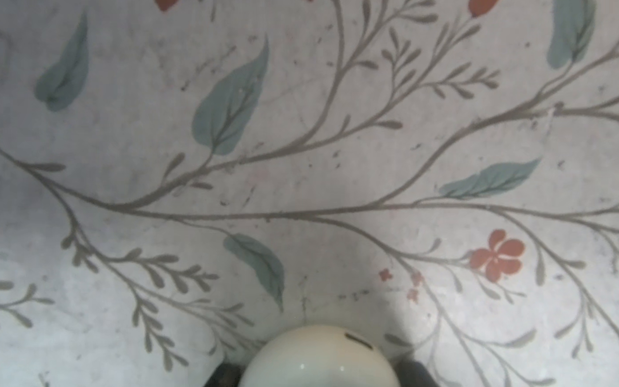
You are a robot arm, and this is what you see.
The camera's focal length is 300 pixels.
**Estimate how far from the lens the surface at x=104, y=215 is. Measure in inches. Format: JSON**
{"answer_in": 3.5}

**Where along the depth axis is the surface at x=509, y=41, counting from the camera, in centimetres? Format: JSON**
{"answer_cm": 8.0}

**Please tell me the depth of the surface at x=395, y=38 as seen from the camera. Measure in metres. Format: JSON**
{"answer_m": 0.081}

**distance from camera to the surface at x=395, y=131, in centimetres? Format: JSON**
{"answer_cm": 8.4}

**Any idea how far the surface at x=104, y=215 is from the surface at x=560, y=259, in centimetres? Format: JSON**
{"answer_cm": 13.5}

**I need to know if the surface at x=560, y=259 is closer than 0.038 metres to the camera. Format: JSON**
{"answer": false}

